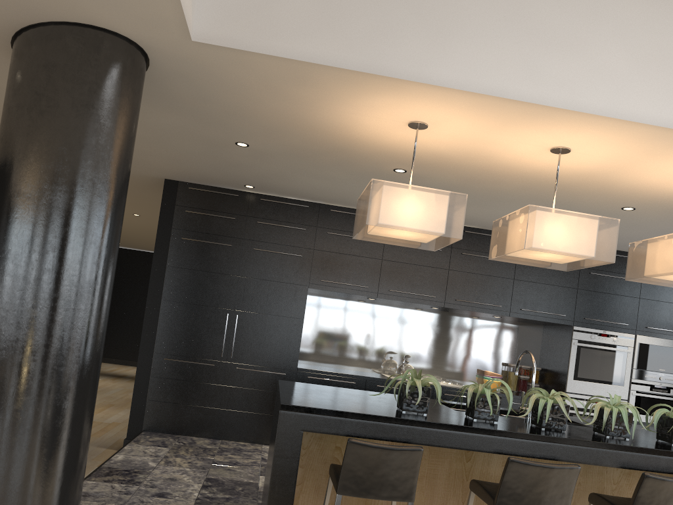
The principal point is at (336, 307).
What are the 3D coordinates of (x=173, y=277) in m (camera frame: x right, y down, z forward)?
(-1.62, -0.30, 5.77)

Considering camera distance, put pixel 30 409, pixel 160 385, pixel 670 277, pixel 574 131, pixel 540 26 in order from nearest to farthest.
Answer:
pixel 30 409 → pixel 540 26 → pixel 574 131 → pixel 670 277 → pixel 160 385

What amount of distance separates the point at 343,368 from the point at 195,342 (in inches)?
68.5

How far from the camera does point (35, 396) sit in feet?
8.89

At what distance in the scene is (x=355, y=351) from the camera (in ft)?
21.8

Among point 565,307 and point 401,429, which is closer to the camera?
point 401,429

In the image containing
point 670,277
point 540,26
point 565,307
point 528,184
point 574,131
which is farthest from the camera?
point 565,307

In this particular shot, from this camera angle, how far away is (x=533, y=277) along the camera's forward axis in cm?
618

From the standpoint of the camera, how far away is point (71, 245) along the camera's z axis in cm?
276

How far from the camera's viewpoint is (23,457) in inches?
106

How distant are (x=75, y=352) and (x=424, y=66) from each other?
2.22 m

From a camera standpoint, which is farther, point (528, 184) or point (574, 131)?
point (528, 184)

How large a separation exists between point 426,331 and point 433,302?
2.51 ft

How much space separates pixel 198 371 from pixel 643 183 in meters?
4.18

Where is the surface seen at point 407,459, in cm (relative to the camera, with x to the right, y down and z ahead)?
(34, 71, 273)

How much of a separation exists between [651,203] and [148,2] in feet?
12.4

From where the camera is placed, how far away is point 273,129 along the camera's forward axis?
3914 mm

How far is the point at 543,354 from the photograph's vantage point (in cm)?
680

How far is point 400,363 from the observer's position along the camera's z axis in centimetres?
670

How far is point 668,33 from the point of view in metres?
3.06

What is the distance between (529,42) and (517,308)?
3578 mm

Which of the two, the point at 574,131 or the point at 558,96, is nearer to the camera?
the point at 558,96

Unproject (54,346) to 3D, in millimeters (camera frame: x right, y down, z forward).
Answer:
(-1326, 182, 2733)
